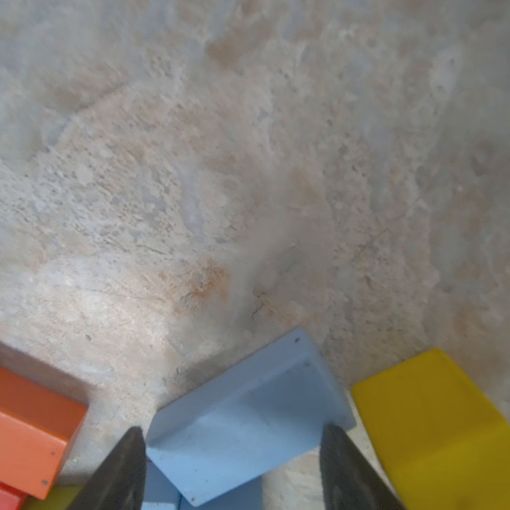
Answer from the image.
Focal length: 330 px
If the image is rotated 180 degrees, which side of the small blue block near <248, 422> does the blue brick near <161, 496> end up on: right or left?
Right
Sweeping the gripper from the image's left edge toward its right edge, which object does it meet first, the blue brick near <161, 496> or the small blue block near <248, 422>?
The blue brick
